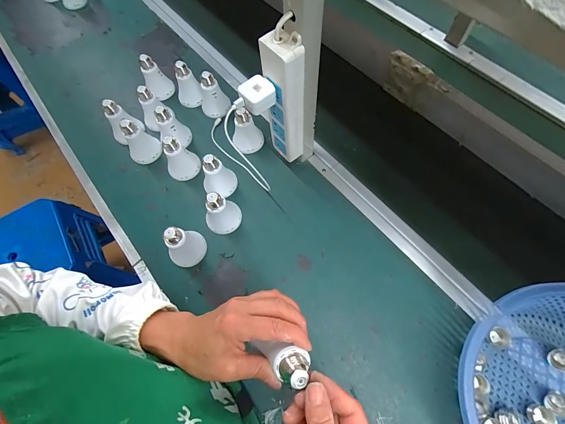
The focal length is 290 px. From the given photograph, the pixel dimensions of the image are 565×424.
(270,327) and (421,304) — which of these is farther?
(421,304)

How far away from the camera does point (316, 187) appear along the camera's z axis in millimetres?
571

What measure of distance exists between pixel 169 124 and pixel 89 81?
352 mm

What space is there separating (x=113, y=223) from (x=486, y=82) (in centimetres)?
88.4

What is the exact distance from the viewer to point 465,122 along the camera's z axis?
57.2 cm

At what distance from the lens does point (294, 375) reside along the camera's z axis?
9.45 inches

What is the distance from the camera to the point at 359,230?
527 millimetres

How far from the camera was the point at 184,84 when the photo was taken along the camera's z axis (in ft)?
2.047

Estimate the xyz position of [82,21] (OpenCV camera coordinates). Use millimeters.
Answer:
(-602, -572, 872)

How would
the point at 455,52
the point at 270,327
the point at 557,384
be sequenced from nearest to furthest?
the point at 270,327 → the point at 557,384 → the point at 455,52

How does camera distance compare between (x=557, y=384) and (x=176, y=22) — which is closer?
(x=557, y=384)

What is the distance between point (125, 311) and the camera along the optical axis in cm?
28.2

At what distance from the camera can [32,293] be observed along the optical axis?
292 millimetres

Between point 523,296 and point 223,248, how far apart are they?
444 mm

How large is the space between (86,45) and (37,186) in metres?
1.106

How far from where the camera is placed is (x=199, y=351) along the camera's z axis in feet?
0.846

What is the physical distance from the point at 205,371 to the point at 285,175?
399 mm

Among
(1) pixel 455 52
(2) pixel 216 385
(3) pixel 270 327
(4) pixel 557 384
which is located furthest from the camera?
(1) pixel 455 52

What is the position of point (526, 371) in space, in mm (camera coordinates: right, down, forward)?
(354, 231, 421)

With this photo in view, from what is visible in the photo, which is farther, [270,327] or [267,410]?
[267,410]

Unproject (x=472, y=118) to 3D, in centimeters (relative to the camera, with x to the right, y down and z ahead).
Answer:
(36.6, -18.0, 55.8)

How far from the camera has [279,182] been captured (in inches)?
22.88

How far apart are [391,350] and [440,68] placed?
0.697m
